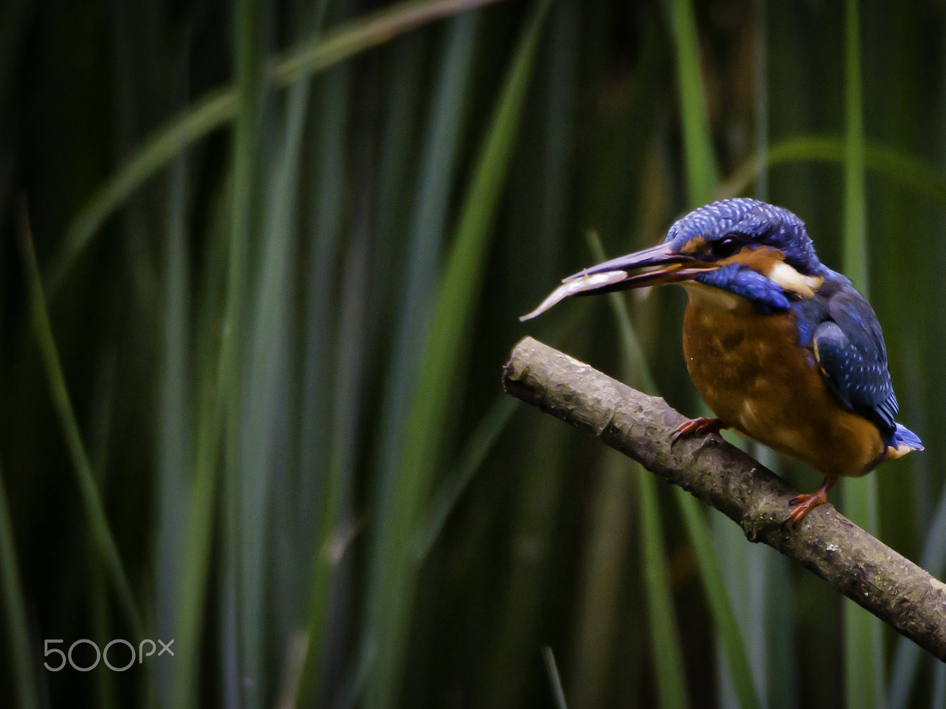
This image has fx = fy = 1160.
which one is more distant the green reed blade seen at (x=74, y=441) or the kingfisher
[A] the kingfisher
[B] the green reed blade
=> [B] the green reed blade
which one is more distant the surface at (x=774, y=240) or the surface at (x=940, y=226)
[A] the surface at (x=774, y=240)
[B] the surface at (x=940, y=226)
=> [B] the surface at (x=940, y=226)
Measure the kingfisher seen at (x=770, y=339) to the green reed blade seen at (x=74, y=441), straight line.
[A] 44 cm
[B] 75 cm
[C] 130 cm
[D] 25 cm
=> [D] 25 cm
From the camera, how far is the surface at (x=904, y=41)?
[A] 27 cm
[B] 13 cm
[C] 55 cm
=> [C] 55 cm
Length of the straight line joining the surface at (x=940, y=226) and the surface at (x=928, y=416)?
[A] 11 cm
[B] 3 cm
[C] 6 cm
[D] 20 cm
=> [A] 11 cm
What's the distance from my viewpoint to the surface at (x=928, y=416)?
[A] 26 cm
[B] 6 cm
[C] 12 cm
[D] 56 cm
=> [D] 56 cm
